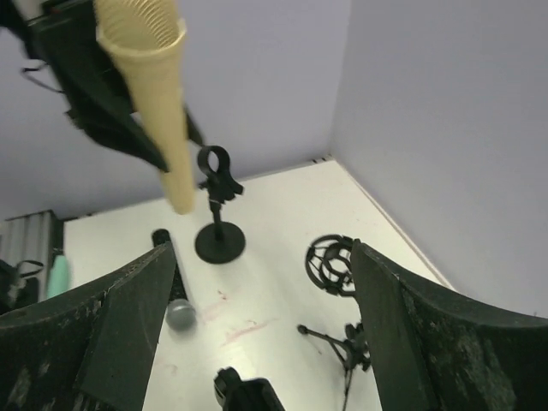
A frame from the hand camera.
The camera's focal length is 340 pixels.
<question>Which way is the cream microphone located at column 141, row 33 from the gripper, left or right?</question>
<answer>It's left for the cream microphone located at column 141, row 33.</answer>
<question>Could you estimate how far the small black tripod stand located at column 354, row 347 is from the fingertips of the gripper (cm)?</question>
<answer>40.0 centimetres.</answer>
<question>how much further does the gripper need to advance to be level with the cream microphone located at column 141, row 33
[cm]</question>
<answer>Close to 11.2 centimetres.</answer>
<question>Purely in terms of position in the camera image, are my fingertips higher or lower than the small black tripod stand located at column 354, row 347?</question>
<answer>In the camera image, the fingertips appear higher than the small black tripod stand located at column 354, row 347.</answer>
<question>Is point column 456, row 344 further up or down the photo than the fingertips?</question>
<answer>In the photo, point column 456, row 344 appears further down.</answer>
